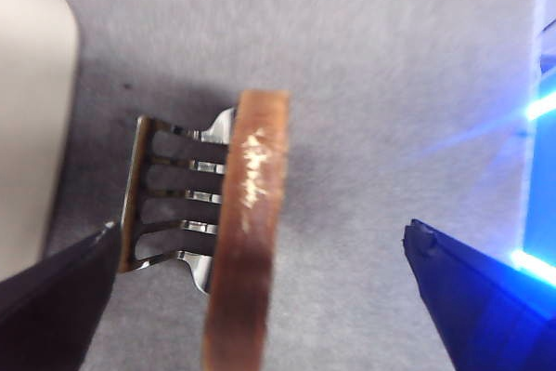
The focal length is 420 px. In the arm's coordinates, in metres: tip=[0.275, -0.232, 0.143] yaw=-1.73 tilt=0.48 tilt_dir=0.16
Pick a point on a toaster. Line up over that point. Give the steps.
Toaster: pixel (8, 112)
Going straight down, the gripper lands at: (265, 235)
Error right in the image ≈ -0.139 m
Error up in the image ≈ 0.055 m
Image right, in the arm's axes = (cos(yaw), sin(yaw)) = (cos(-1.73), sin(-1.73)) = (-0.159, -0.987)
Image up, in the arm's axes = (-sin(yaw), cos(yaw)) = (0.987, -0.159)
Move = error right × image right + error up × image up = -0.139 × (-0.159, -0.987) + 0.055 × (0.987, -0.159) = (0.076, 0.128) m
Target = tip + move = (0.275, -0.232) + (0.076, 0.128) = (0.351, -0.104) m
Length of the move = √(0.076² + 0.128²) = 0.149 m
Lined up before moving (within 0.02 m)? 0.149 ≥ 0.02, so no
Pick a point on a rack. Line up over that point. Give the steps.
Rack: pixel (161, 196)
Going straight down, the gripper lands at: (265, 235)
Error right in the image ≈ -0.091 m
Error up in the image ≈ 0.012 m
Image right, in the arm's axes = (cos(yaw), sin(yaw)) = (cos(-1.73), sin(-1.73)) = (-0.159, -0.987)
Image up, in the arm's axes = (-sin(yaw), cos(yaw)) = (0.987, -0.159)
Move = error right × image right + error up × image up = -0.091 × (-0.159, -0.987) + 0.012 × (0.987, -0.159) = (0.026, 0.088) m
Target = tip + move = (0.275, -0.232) + (0.026, 0.088) = (0.301, -0.144) m
Length of the move = √(0.026² + 0.088²) = 0.092 m
Lined up before moving (within 0.02 m)? 0.092 ≥ 0.02, so no
